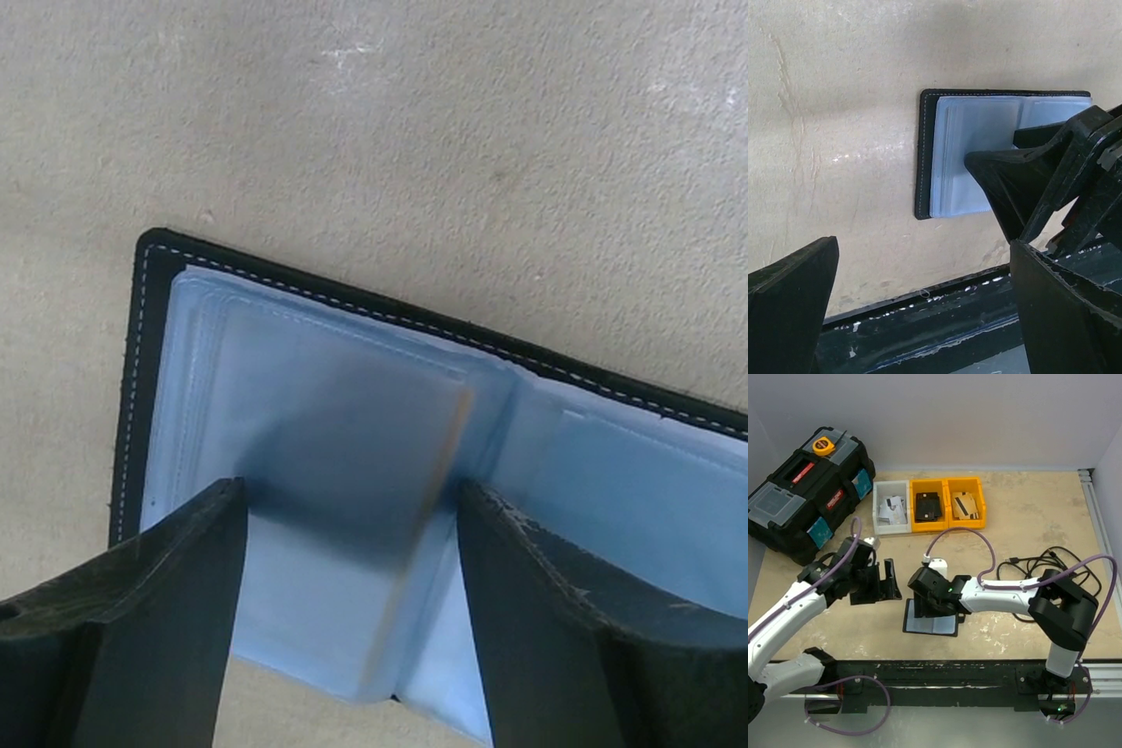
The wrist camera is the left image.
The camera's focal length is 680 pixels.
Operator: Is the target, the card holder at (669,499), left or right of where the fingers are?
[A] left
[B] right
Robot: B
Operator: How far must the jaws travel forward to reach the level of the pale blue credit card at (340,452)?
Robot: 0.2 inches
